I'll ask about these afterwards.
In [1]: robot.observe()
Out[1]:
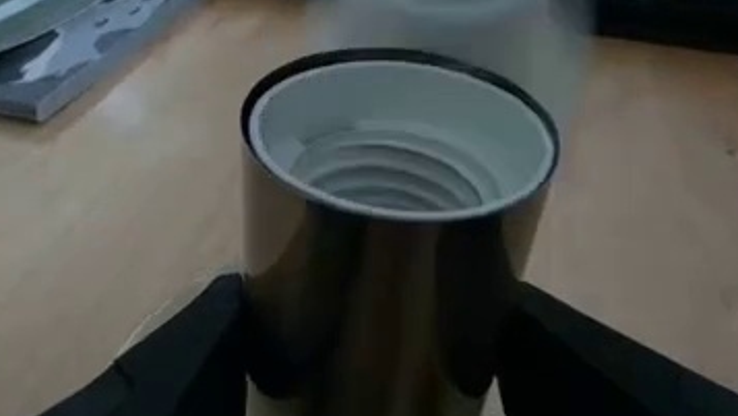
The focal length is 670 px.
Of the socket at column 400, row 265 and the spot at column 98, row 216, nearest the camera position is the socket at column 400, row 265.
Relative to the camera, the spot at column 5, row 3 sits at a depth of 10.4 inches.
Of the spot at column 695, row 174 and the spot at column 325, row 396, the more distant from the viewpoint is the spot at column 695, row 174.
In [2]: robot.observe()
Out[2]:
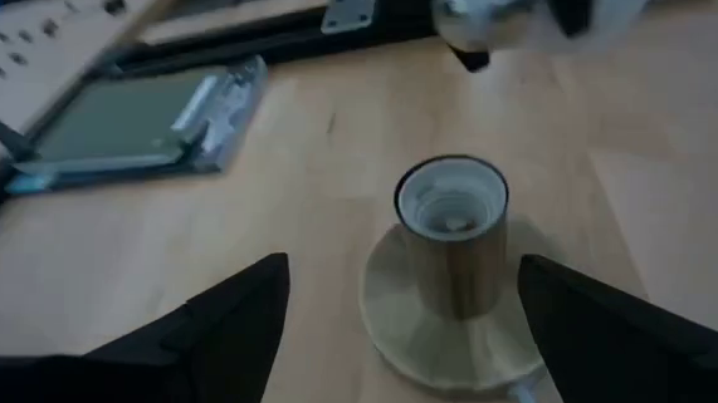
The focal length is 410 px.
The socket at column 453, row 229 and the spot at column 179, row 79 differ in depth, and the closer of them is the socket at column 453, row 229.
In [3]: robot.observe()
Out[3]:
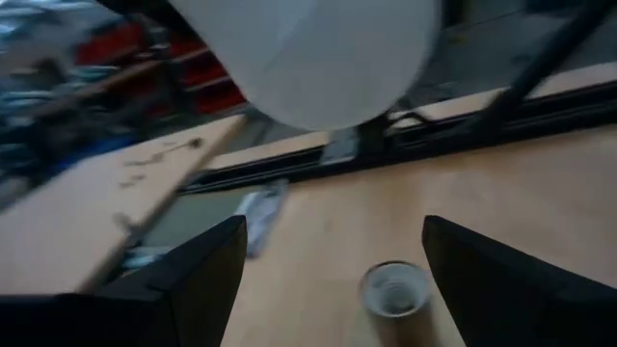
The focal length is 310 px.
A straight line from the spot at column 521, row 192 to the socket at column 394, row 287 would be 8.5 inches long.
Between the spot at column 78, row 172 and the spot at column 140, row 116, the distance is 107.1 inches.
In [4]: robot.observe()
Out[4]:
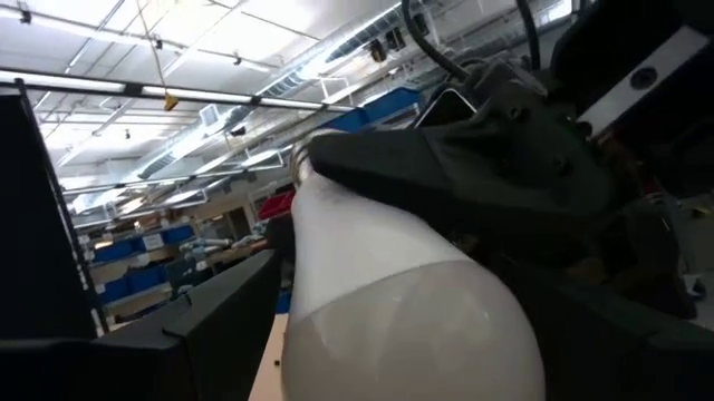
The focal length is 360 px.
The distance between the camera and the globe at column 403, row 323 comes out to 2.7 inches.
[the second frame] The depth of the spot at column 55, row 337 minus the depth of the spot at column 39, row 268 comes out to -1.9 inches.
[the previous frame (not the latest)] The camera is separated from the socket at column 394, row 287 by 7.6 inches.
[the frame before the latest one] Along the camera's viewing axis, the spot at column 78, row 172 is 42.4 inches out.
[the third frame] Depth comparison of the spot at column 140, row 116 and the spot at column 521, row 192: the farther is the spot at column 140, row 116.
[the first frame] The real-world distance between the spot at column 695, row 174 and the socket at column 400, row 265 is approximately 7.2 inches.
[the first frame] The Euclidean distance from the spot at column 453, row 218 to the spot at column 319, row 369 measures 1.2 inches.
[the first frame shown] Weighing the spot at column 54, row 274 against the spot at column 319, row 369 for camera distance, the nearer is the spot at column 319, row 369.
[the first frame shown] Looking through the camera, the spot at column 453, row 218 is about 3.0 inches away.
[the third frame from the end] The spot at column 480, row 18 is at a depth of 4.8 inches.
